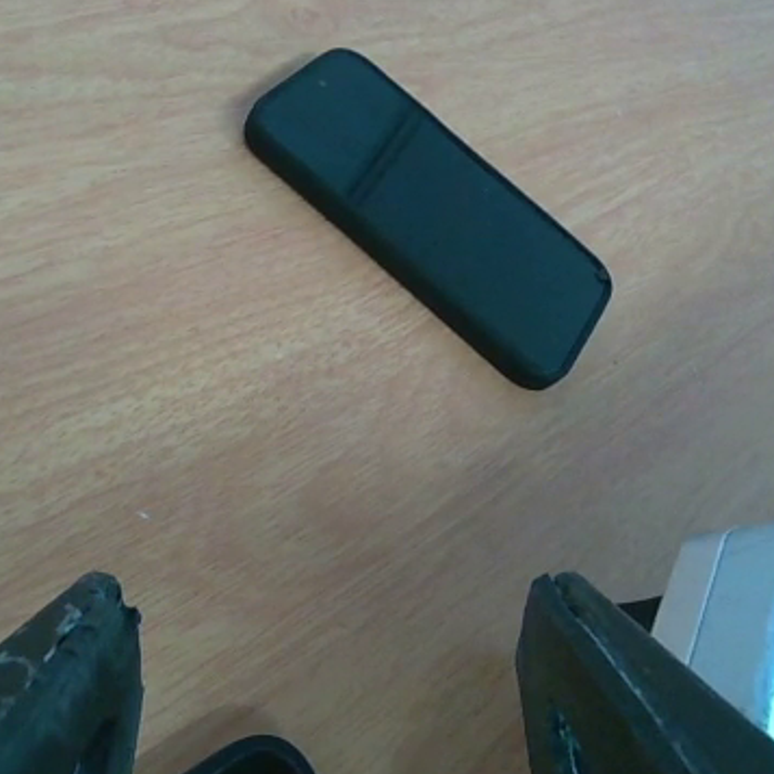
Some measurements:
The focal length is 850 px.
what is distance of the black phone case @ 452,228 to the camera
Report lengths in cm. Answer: 32.7 centimeters
